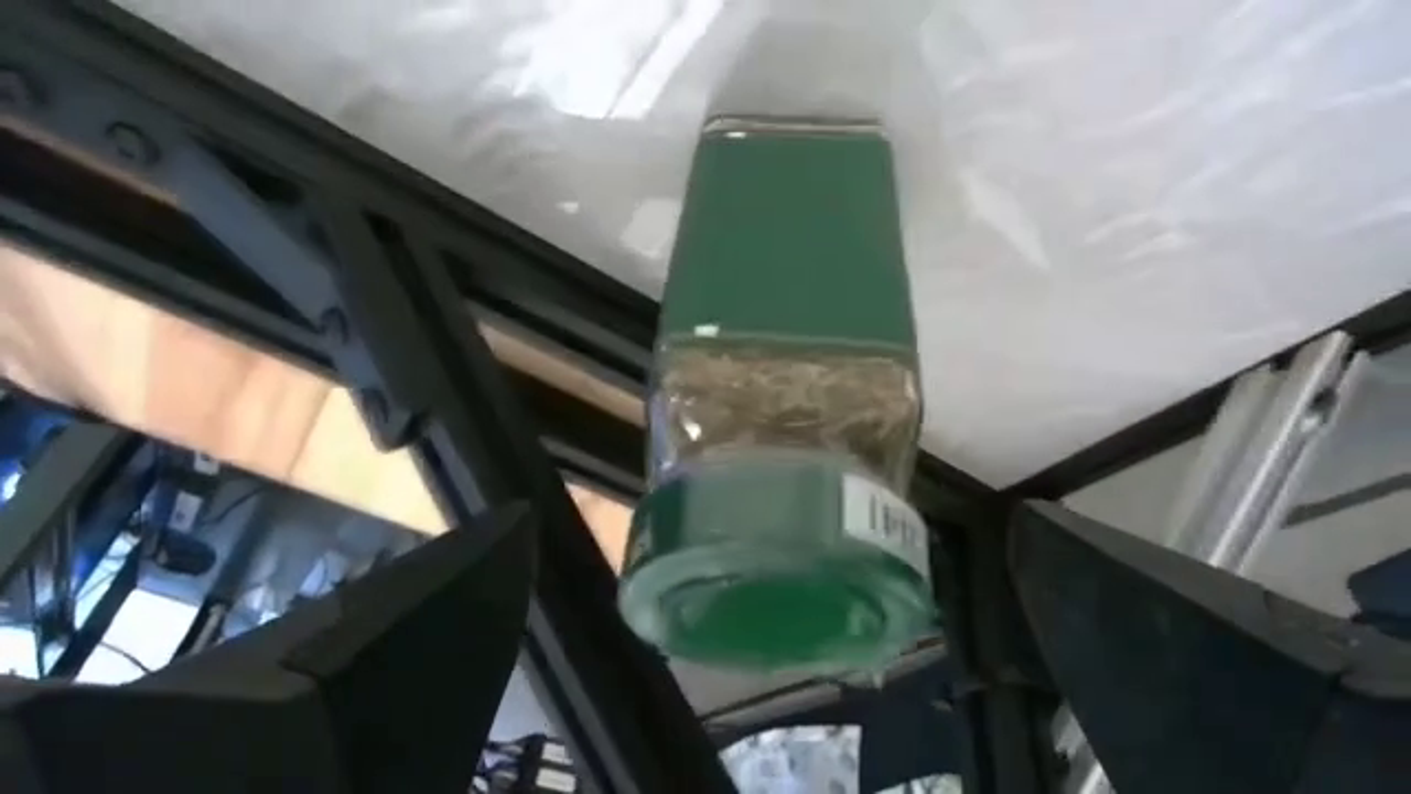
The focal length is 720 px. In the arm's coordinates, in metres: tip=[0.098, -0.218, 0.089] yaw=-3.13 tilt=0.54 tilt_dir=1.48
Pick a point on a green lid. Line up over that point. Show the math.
Green lid: pixel (772, 587)
Spot straight below the gripper: (778, 528)
Gap right in the picture: about -0.001 m
Gap up in the picture: about 0.000 m
Picture right, in the arm's axes = (cos(yaw), sin(yaw)) = (cos(-3.13), sin(-3.13)) = (-1.000, -0.012)
Picture up, in the arm's axes = (-sin(yaw), cos(yaw)) = (0.012, -1.000)
Move = gap right * picture right + gap up * picture up = -0.001 * (-1.000, -0.012) + 0.000 * (0.012, -1.000) = (0.001, 0.000) m
Goal = tip + move = (0.098, -0.218) + (0.001, 0.000) = (0.099, -0.218) m
Length of the move = sqrt(0.001^2 + 0.000^2) = 0.001 m
Already lined up (within 0.02 m)? 0.001 < 0.02, so yes
